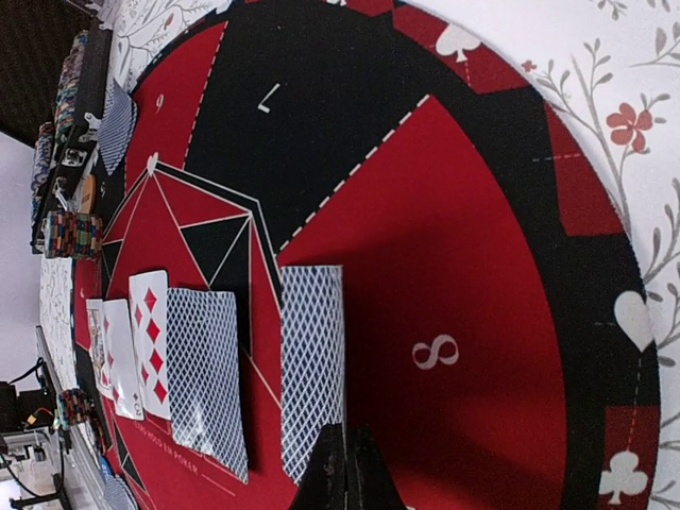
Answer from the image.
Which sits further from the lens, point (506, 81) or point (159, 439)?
Point (159, 439) is further away.

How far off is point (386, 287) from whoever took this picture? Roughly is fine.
10 centimeters, roughly.

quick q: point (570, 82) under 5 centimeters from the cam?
no

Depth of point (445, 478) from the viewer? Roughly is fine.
Depth: 9 centimeters.

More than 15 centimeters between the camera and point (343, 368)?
no

